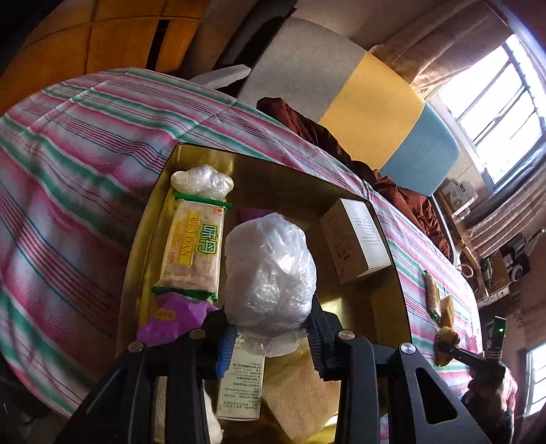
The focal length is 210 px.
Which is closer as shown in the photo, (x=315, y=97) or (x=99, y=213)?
(x=99, y=213)

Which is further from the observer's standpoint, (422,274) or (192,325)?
(422,274)

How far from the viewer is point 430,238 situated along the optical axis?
70.5cm

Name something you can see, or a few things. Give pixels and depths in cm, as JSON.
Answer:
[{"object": "colour-blocked chair", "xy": [358, 92], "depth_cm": 68.3}, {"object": "purple wrapper", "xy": [170, 317], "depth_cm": 11.6}, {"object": "WEIDAN snack packet", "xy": [194, 252], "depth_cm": 17.1}, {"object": "beige box", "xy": [355, 246], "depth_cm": 22.9}, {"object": "gold tray", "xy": [293, 191], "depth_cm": 27.0}, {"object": "small printed carton", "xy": [240, 386], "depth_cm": 11.6}]

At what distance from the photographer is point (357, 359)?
0.201ft

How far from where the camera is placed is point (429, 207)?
2.066 feet

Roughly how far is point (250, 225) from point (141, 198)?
0.169 m

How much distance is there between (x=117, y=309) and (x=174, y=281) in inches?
2.39

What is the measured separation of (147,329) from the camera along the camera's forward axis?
0.106 metres

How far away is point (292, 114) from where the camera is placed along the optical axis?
1.531ft

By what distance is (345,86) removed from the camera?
67.9 centimetres

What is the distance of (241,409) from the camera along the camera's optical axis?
0.347ft

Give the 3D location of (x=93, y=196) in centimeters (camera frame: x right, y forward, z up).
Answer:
(-19.6, 16.5, 4.6)

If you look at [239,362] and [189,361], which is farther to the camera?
[239,362]

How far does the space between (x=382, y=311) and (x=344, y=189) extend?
172mm

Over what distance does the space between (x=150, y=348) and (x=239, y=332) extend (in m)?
0.044

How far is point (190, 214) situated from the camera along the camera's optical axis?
19.1 cm

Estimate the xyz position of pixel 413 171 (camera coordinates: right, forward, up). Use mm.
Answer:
(725, 851, 345)
